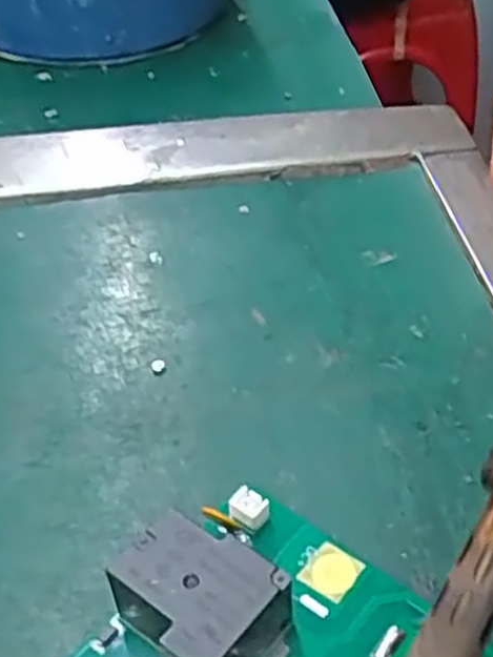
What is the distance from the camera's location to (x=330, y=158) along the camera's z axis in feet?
0.99

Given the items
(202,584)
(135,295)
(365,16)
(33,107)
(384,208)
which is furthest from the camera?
(365,16)

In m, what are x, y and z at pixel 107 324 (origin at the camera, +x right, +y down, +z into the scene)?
(-0.040, -0.001, 0.254)

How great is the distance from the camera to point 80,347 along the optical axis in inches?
9.74

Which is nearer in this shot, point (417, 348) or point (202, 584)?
point (202, 584)

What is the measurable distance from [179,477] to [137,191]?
0.374 feet

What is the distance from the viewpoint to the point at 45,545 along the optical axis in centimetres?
20.4

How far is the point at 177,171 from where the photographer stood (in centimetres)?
29.6

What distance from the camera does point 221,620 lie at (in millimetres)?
163

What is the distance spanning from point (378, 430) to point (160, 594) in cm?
8.1

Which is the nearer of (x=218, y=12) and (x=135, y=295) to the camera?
(x=135, y=295)

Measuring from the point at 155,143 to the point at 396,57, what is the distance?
91.7 centimetres

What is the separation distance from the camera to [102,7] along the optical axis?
0.33 meters

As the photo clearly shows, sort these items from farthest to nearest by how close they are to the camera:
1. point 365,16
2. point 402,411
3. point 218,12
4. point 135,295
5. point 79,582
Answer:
1. point 365,16
2. point 218,12
3. point 135,295
4. point 402,411
5. point 79,582

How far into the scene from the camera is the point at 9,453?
0.22 metres

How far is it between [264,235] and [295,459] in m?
0.09

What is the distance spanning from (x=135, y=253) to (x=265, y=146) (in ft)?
0.21

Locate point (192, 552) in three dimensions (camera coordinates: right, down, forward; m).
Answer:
(-0.011, 0.047, 0.174)

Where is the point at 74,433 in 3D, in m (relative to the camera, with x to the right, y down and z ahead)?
(-0.044, 0.028, 0.226)

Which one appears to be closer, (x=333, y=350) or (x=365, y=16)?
(x=333, y=350)

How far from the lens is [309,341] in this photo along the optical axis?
0.811 feet

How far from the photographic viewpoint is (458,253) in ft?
0.88

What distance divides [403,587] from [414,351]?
0.08 metres
